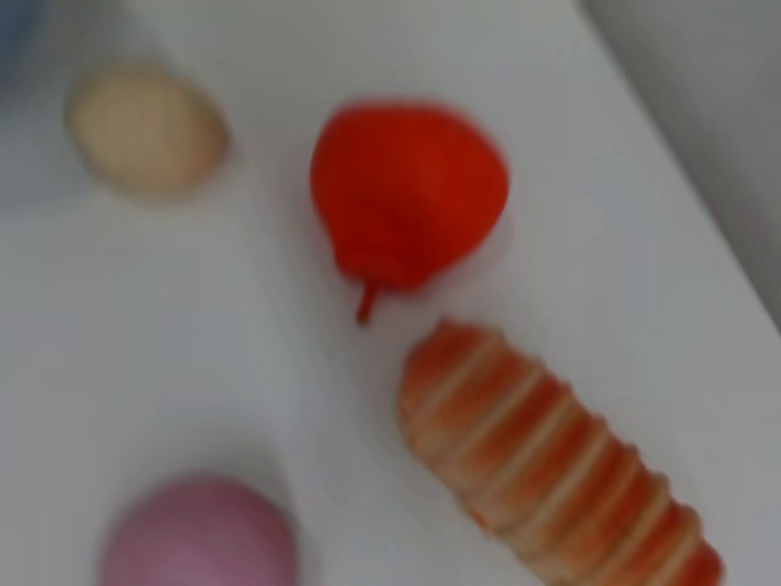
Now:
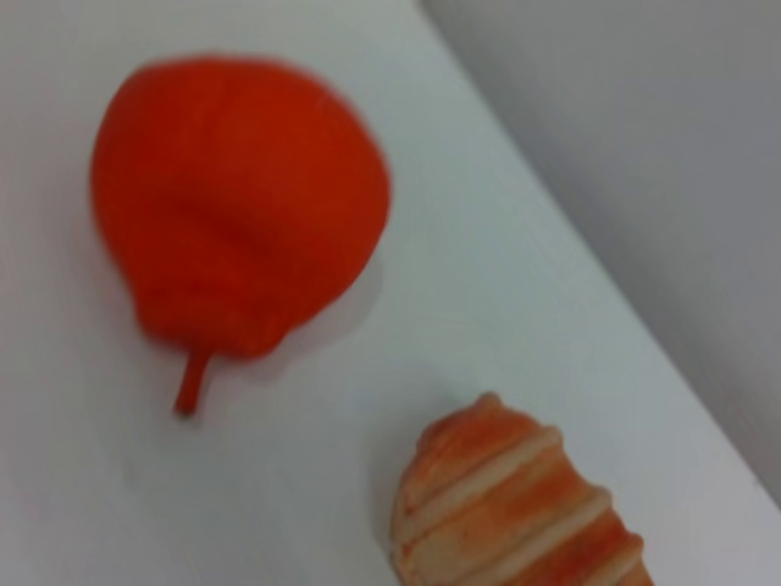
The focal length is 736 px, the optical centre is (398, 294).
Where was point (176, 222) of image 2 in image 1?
[360, 200]
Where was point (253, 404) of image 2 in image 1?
[406, 320]
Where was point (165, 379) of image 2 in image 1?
[351, 299]
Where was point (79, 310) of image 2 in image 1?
[303, 252]
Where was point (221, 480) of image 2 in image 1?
[381, 366]
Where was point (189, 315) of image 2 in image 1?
[367, 260]
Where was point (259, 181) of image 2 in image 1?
[411, 176]
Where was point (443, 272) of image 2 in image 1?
[564, 230]
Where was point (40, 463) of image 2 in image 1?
[278, 344]
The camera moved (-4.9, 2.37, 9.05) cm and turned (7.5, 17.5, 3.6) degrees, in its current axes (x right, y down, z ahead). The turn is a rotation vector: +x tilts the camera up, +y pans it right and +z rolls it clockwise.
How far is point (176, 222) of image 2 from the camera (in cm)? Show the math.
In image 1: (360, 200)
Lens distortion: small
Without the rotation = (360, 200) rotated by (-7.5, -17.5, -3.6) degrees = (121, 305)
Parallax in y = 305 - 222 = 83 px
Pixels from centre = 305 - 294 = 11 px
Depth = (focal length * move down - pixels from centre * move ahead) / parallax = (736 * 2.37 - 11 * 9.05) / 83 = (1744.32 - 99.55) / 83 = 1644.77 / 83 = 19.8 cm
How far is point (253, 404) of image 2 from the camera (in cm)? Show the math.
In image 1: (406, 320)
Lens distortion: small
Without the rotation = (406, 320) rotated by (-7.5, -17.5, -3.6) degrees = (178, 428)
Parallax in x = 178 - 253 = -75 px
Pixels from centre = 178 - 398 = -220 px
Depth = (focal length * move right - pixels from centre * move ahead) / parallax = (736 * (-4.9) - (-220) * 9.05) / (-75) = (-3606.4 - (-1991)) / (-75) = -1615.4 / (-75) = 21.5 cm
